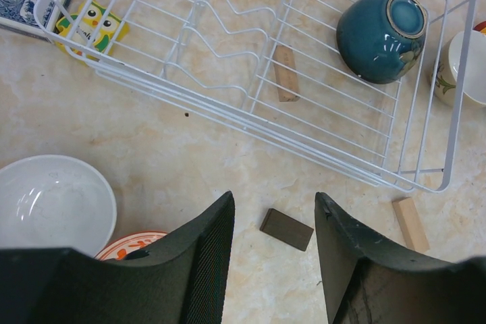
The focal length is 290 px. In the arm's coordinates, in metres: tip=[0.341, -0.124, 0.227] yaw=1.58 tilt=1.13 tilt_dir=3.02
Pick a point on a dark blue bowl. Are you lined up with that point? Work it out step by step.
Dark blue bowl: pixel (382, 25)
Going straight down, the gripper lands at: (226, 220)
Error right in the image ≈ 0.164 m
Error up in the image ≈ 0.229 m
Image right, in the arm's axes = (cos(yaw), sin(yaw)) = (cos(1.58), sin(1.58)) = (-0.009, 1.000)
Image up, in the arm's axes = (-sin(yaw), cos(yaw)) = (-1.000, -0.009)
Move = error right · image right + error up · image up = 0.164 · (-0.009, 1.000) + 0.229 · (-1.000, -0.009) = (-0.230, 0.162) m
Target = tip + move = (0.341, -0.124) + (-0.230, 0.162) = (0.111, 0.038) m
Length of the move = √((-0.230)² + 0.162²) = 0.281 m
Lined up (within 0.02 m)? 0.281 ≥ 0.02, so no
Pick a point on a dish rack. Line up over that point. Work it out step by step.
Dish rack: pixel (191, 57)
Going straight down, the gripper lands at: (226, 220)
Error right in the image ≈ -0.056 m
Error up in the image ≈ 0.201 m
Image right, in the arm's axes = (cos(yaw), sin(yaw)) = (cos(1.58), sin(1.58)) = (-0.009, 1.000)
Image up, in the arm's axes = (-sin(yaw), cos(yaw)) = (-1.000, -0.009)
Move = error right · image right + error up · image up = -0.056 · (-0.009, 1.000) + 0.201 · (-1.000, -0.009) = (-0.200, -0.058) m
Target = tip + move = (0.341, -0.124) + (-0.200, -0.058) = (0.141, -0.182) m
Length of the move = √((-0.200)² + (-0.058)²) = 0.208 m
Already lined up (within 0.02 m)? 0.208 ≥ 0.02, so no
